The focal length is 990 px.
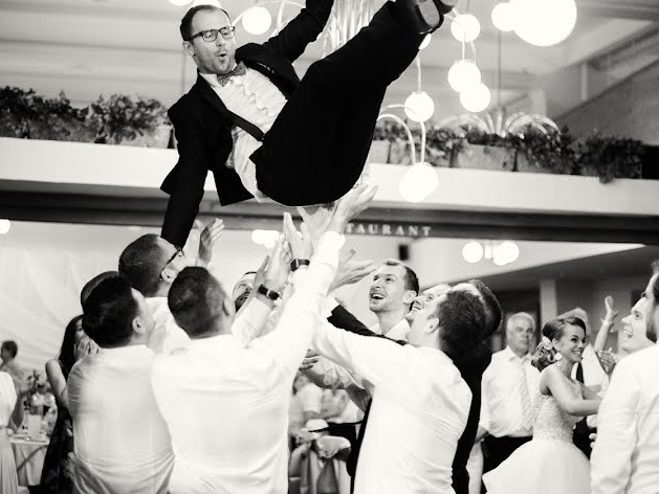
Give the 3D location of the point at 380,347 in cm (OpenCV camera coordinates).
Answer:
(17, 33, 318)

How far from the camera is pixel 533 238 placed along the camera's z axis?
9.36 meters

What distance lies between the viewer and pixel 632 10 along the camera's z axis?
421 inches

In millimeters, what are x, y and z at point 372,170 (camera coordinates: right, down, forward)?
(367, -657, 8404)

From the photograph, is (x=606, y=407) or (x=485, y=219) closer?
(x=606, y=407)

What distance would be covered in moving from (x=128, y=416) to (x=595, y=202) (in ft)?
22.5

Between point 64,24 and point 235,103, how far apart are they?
9.25 metres

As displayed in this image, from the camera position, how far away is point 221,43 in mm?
3065

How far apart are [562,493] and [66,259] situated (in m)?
6.44

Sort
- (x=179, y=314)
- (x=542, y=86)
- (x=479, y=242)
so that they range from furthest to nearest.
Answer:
(x=542, y=86), (x=479, y=242), (x=179, y=314)

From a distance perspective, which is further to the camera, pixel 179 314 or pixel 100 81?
pixel 100 81

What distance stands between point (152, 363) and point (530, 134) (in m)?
6.70

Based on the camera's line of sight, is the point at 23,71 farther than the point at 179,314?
Yes

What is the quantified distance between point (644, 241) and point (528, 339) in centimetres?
326

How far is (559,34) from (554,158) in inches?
238

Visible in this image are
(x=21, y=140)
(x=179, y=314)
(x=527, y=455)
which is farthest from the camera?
(x=21, y=140)

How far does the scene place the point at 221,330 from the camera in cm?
268

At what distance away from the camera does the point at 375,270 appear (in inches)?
144

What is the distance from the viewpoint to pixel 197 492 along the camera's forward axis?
2641 mm

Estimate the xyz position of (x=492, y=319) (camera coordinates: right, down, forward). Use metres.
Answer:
(0.58, 0.26, 3.48)

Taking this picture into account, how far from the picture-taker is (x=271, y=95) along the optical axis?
314 cm

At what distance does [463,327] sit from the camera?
3.29 metres

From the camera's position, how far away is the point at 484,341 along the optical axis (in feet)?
11.6
